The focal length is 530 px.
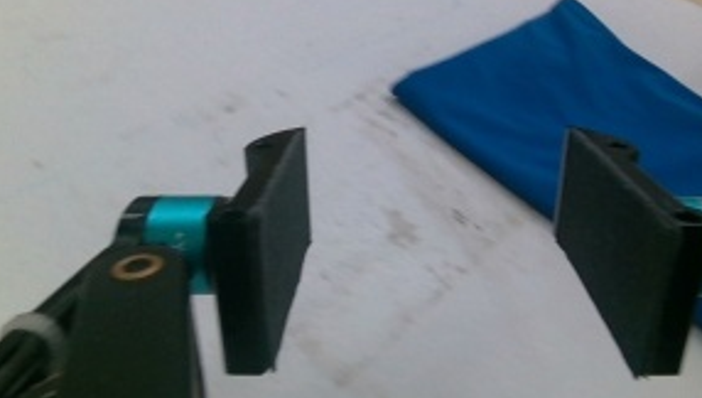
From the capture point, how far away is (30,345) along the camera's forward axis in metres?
0.071

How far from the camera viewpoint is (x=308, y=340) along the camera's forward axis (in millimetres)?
212

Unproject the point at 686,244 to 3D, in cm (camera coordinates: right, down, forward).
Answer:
(4.5, 0.6, 6.8)

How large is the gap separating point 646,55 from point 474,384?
0.312 metres

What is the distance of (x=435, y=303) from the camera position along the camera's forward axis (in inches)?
8.95

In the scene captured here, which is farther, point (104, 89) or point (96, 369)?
point (104, 89)

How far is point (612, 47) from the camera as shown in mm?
369

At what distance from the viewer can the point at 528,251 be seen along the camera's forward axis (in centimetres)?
25.0

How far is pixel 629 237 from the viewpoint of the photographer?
0.262 ft

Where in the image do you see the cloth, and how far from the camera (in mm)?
(605, 101), 329 mm

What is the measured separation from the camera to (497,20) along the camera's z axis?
40.0 cm

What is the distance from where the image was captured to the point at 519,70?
1.112 feet

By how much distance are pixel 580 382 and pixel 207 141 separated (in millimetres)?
207

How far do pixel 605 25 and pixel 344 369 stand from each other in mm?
330

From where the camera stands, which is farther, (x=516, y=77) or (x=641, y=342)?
(x=516, y=77)

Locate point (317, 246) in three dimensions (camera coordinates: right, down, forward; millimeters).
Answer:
(-14, 21, 242)

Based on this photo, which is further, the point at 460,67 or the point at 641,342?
the point at 460,67

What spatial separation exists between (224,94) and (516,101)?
174 millimetres
